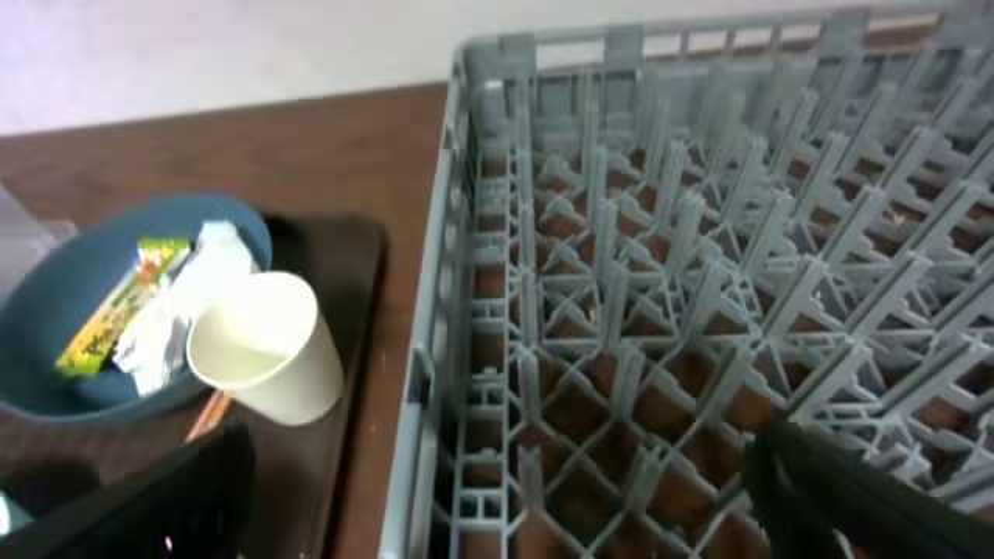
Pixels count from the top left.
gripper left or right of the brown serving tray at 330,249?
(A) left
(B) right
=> (B)
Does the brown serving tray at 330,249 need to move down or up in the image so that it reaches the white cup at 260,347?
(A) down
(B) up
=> (A)
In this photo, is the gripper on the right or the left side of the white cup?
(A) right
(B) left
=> (A)
